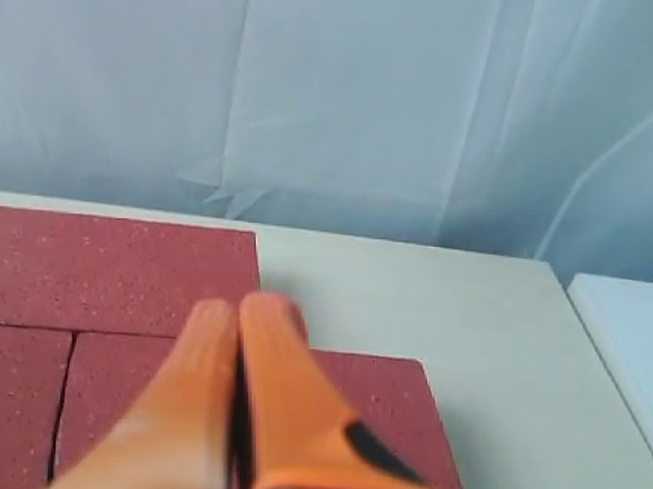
Question: Gripper needs to go left or right to reach the bricks @ (85, 264)?
Answer: Left, that's it.

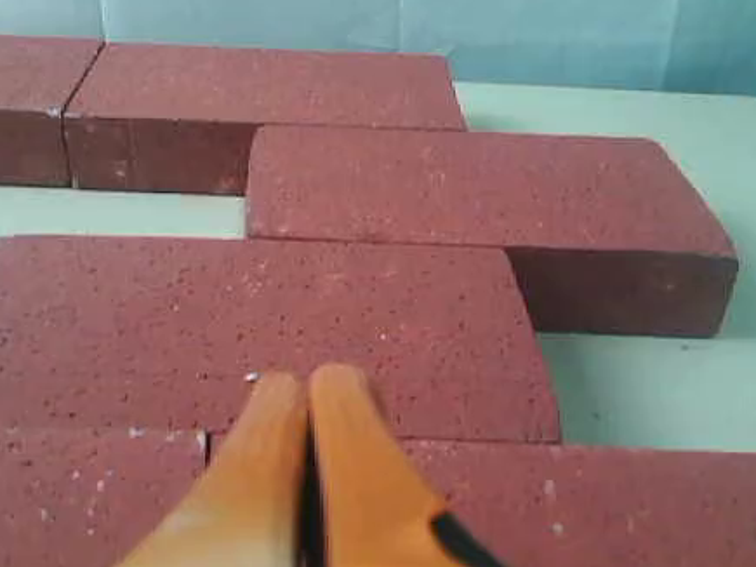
Question: Gripper needs to go left or right to reach the flat bricks @ (235, 322)?
Answer: Left, that's it.

